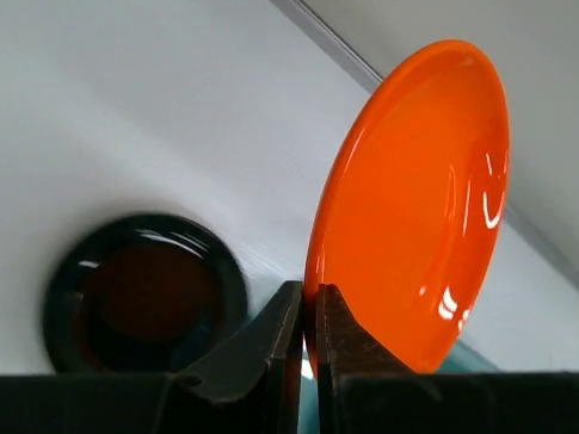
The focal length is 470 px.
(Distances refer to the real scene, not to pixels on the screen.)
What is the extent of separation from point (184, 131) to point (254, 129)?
0.064 metres

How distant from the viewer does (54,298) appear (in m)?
0.323

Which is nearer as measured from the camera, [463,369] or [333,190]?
[333,190]

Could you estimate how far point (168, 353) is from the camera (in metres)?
0.357

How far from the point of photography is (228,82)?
42.4cm

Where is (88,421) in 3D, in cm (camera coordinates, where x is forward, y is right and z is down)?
(3.3, -1.4, 1.4)

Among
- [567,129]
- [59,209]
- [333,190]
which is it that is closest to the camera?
[333,190]

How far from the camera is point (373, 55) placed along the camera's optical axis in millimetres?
501

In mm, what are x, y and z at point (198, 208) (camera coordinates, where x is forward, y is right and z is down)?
(393, -74, -7)

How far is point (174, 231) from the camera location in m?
0.368

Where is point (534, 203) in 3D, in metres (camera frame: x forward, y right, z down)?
(0.578, 0.315, -0.018)

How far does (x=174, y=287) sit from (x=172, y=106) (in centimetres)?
14.8

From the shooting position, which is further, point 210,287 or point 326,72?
point 326,72

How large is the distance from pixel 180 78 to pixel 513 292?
462mm

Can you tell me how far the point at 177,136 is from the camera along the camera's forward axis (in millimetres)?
394

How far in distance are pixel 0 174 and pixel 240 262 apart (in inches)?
7.17

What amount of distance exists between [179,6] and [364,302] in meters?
0.350

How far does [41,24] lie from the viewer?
0.360 metres

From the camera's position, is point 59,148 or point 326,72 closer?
point 59,148

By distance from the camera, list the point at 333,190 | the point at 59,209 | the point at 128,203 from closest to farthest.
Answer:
1. the point at 333,190
2. the point at 59,209
3. the point at 128,203

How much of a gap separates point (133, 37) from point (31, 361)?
255mm

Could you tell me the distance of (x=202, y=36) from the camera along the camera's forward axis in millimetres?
419

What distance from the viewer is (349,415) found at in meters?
0.032
